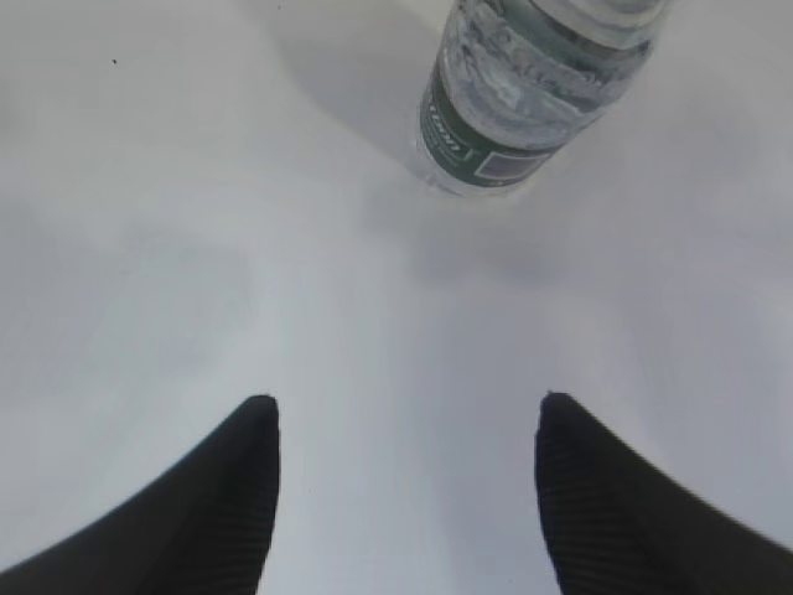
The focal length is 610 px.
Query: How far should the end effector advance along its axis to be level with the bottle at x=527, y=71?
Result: 7.0 cm
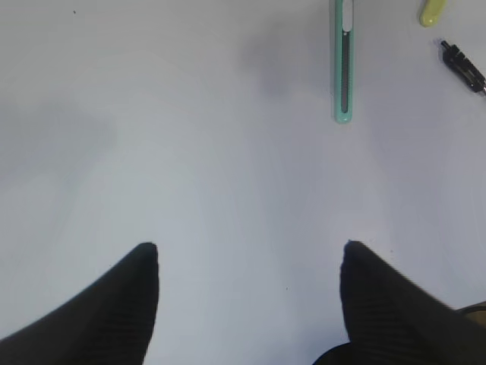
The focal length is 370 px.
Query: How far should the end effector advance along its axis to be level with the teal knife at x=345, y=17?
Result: 25.8 cm
